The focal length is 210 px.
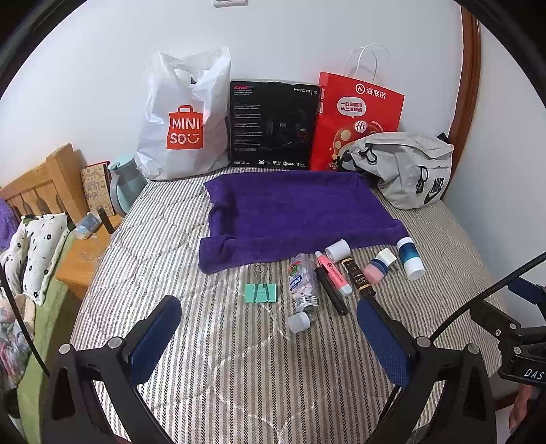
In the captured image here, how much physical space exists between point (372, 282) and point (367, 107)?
40.1cm

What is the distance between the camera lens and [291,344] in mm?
232

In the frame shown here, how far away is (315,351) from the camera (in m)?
0.225

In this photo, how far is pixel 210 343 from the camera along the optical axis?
228mm

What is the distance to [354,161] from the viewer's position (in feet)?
1.618

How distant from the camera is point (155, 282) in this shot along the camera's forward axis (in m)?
0.283

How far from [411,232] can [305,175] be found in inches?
10.95

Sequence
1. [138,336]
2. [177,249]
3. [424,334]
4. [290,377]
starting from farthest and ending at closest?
1. [177,249]
2. [424,334]
3. [290,377]
4. [138,336]

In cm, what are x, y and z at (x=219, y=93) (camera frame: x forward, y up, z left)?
(37.2, 31.6, 11.1)

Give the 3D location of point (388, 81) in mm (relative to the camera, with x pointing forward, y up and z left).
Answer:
(409, 453, -346)

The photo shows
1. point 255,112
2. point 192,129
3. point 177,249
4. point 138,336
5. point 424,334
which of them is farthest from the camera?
point 255,112

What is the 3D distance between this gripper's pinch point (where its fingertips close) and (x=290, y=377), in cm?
14.8

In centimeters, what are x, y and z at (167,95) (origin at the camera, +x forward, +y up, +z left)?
(34.4, 31.1, 22.7)

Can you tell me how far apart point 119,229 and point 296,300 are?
377mm

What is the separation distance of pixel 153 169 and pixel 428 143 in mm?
747

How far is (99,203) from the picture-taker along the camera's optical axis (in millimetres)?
613

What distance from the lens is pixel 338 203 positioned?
0.438 metres

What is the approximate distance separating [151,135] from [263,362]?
1.667 ft

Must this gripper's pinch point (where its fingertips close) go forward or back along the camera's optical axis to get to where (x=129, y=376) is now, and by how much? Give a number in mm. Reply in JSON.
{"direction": "back", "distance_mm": 81}

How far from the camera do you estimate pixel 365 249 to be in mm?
351

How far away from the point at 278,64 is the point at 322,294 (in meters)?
0.525

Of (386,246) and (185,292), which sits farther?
(386,246)

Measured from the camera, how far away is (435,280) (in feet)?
0.989

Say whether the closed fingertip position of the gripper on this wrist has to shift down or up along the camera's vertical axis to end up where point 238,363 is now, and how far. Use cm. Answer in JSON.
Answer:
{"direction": "down", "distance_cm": 11.4}

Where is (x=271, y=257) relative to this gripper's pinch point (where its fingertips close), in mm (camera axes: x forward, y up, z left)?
(186, 4, -2)

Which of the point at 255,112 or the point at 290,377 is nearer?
the point at 290,377
